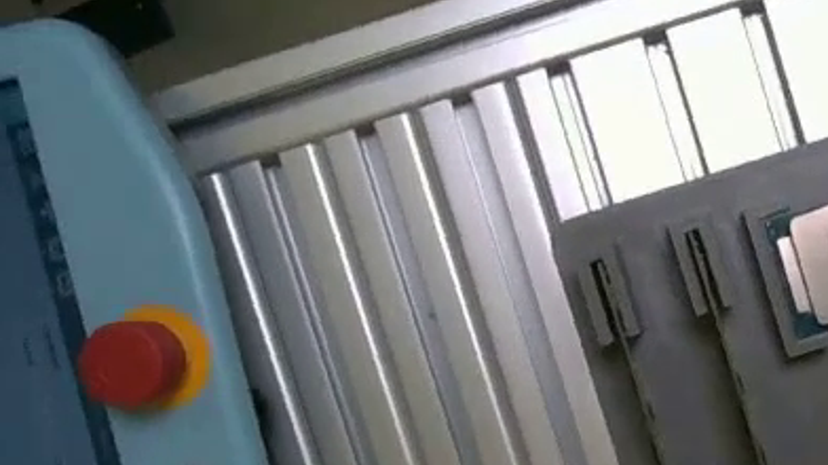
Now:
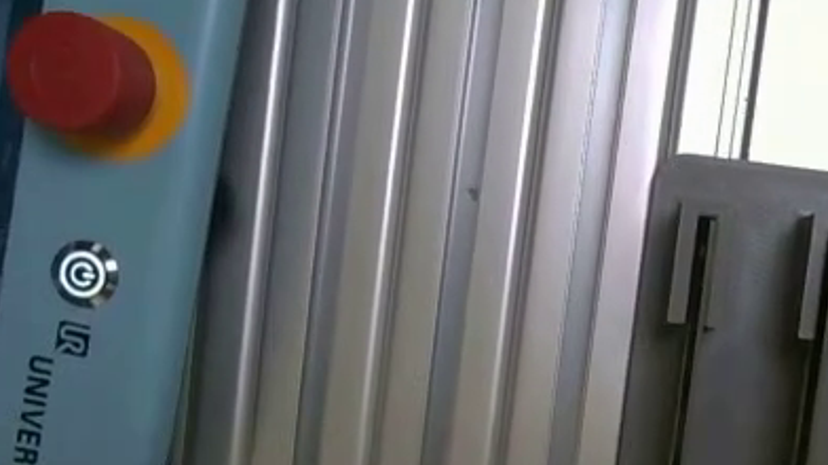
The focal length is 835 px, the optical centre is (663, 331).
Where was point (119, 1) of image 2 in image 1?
[132, 299]
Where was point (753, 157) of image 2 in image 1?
[615, 200]
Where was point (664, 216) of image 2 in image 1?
[569, 273]
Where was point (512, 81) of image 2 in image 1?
[421, 224]
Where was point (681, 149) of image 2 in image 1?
[562, 217]
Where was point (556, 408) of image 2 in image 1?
[559, 442]
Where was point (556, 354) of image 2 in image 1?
[541, 403]
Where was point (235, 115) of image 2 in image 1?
[239, 337]
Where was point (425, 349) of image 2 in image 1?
[447, 442]
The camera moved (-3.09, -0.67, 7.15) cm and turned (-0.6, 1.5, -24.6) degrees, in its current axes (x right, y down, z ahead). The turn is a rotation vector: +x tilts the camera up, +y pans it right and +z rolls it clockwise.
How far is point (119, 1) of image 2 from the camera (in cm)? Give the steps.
Match in image 1: (132, 299)
Lens distortion: too large to triangulate
Depth by eye ~ 21.4 cm
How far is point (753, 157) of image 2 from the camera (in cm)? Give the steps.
Match in image 1: (615, 200)
Lens distortion: small
Without the rotation = (615, 200) rotated by (0.6, -1.5, 24.6) degrees = (655, 178)
Disparity in x = 655 - 753 = -98 px
Pixels from centre = 655 - 663 = -8 px
Depth = (focal length * move right - pixels from centre * move ahead) / disparity = (835 * (-3.09) - (-8) * 7.15) / (-98) = (-2580.15 - (-57.2)) / (-98) = -2522.95 / (-98) = 25.7 cm
